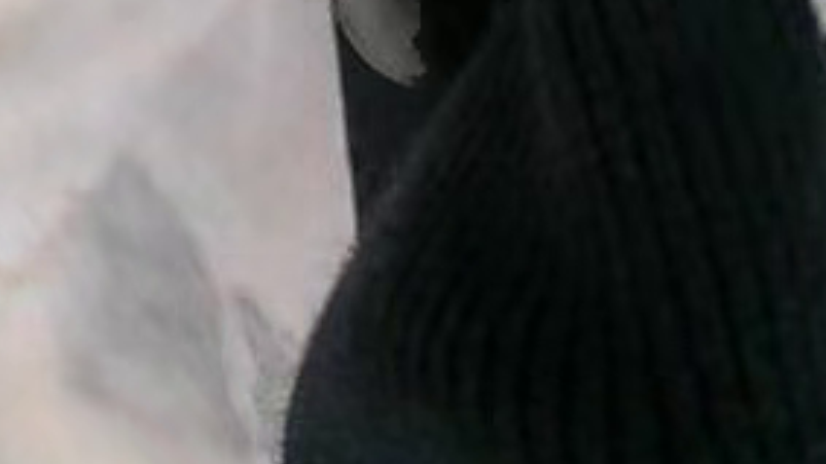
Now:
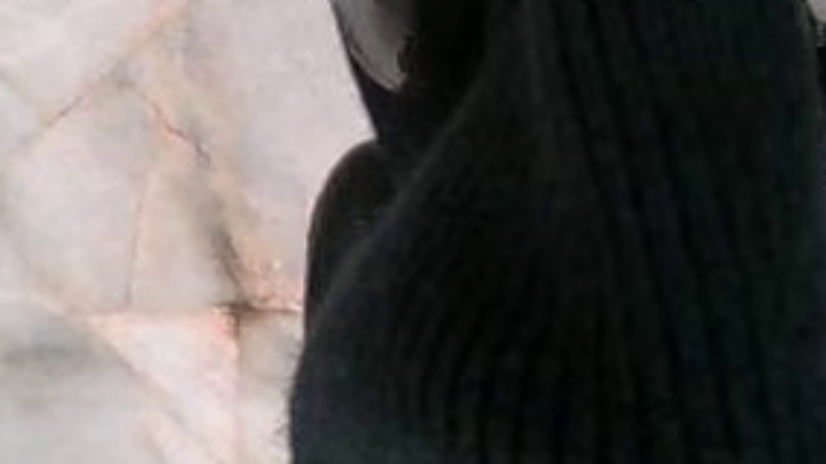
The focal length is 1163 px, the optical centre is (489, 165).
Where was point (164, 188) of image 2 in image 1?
out of view
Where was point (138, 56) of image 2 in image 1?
out of view
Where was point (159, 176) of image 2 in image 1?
out of view
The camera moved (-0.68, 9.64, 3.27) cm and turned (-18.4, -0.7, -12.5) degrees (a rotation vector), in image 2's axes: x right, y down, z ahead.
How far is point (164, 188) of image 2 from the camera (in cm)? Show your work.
Match in image 1: out of view, so can't triangulate
Depth ≈ 87.7 cm
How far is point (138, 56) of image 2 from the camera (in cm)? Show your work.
Match in image 1: out of view, so can't triangulate
Depth ≈ 84.3 cm
